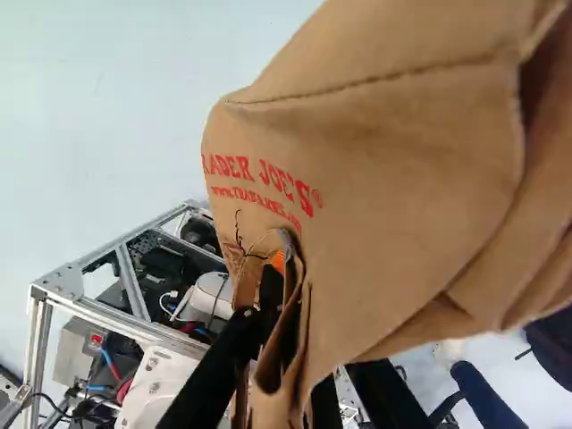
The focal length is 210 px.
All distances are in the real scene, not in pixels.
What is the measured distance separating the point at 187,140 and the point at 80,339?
0.62m

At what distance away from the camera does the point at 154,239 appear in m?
0.50

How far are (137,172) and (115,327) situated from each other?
2.161 ft

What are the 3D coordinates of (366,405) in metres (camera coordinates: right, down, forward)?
(0.033, 0.084, 0.098)

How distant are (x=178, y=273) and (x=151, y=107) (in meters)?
0.59

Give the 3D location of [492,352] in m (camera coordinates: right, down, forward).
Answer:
(1.100, 0.718, 1.153)

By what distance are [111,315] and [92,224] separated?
76.9cm

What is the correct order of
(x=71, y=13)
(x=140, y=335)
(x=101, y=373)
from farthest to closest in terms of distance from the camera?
(x=71, y=13) > (x=101, y=373) > (x=140, y=335)

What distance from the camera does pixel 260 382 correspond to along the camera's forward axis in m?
0.09

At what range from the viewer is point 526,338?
1.05 m

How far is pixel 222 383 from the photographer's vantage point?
0.10m

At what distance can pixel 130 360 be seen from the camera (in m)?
0.44

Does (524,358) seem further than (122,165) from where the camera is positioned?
Yes

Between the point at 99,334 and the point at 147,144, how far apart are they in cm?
61.3

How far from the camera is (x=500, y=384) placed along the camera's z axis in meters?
1.25

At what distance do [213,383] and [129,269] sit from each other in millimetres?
401

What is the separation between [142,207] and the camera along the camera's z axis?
2.686ft

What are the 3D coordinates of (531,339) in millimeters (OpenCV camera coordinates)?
(1170, 573, 1010)

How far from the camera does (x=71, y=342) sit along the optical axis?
0.40m

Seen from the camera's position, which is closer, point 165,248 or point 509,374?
point 165,248

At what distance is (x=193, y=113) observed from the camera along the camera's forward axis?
71.4 cm

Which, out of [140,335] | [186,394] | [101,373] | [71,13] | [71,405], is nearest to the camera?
[186,394]

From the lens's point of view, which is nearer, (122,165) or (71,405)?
(71,405)
